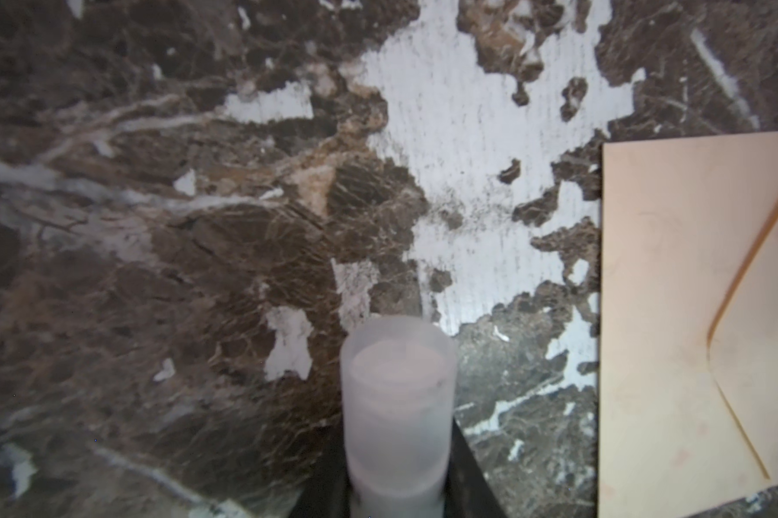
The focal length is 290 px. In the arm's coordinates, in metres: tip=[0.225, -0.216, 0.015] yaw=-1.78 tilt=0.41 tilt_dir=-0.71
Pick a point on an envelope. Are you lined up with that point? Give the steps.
Envelope: pixel (709, 203)
Spot straight below the gripper: (392, 426)
Error right in the picture ≈ 0.129 m
Error up in the picture ≈ 0.068 m
Picture right, in the arm's axes = (cos(yaw), sin(yaw)) = (cos(-1.78), sin(-1.78)) = (-0.208, -0.978)
Picture up, in the arm's axes = (-sin(yaw), cos(yaw)) = (0.978, -0.208)
Move = error right * picture right + error up * picture up = 0.129 * (-0.208, -0.978) + 0.068 * (0.978, -0.208) = (0.040, -0.140) m
New position = tip + move = (0.225, -0.216) + (0.040, -0.140) = (0.265, -0.356) m
Length of the move = sqrt(0.040^2 + (-0.140)^2) = 0.146 m
Lined up (within 0.02 m)? 0.146 >= 0.02, so no
